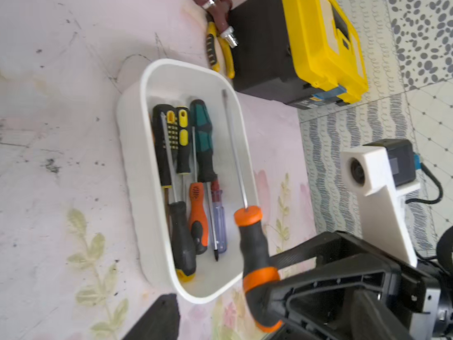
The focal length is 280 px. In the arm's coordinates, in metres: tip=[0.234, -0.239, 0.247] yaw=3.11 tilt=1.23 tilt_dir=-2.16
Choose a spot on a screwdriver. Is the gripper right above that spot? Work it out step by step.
Screwdriver: pixel (184, 257)
Going straight down, the gripper lands at: (12, 304)
Gap right in the picture: about 0.141 m
Gap up in the picture: about 0.044 m
Picture right, in the arm's axes = (cos(yaw), sin(yaw)) = (cos(3.11), sin(3.11)) = (-1.000, 0.032)
Picture up, in the arm's axes = (-sin(yaw), cos(yaw)) = (-0.032, -1.000)
Move = gap right * picture right + gap up * picture up = 0.141 * (-1.000, 0.032) + 0.044 * (-0.032, -1.000) = (-0.142, -0.039) m
Goal = tip + move = (0.234, -0.239) + (-0.142, -0.039) = (0.092, -0.278) m
Distance to move = sqrt((-0.142)^2 + (-0.039)^2) = 0.147 m
Lined up (within 0.02 m)? 0.147 >= 0.02, so no
